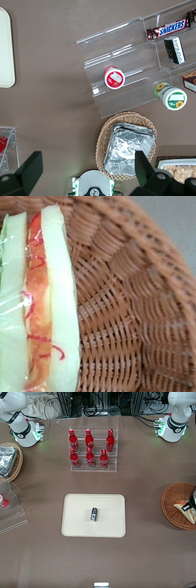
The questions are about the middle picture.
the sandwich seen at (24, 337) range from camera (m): 0.125
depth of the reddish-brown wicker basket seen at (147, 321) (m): 0.237
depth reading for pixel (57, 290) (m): 0.131
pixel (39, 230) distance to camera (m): 0.140
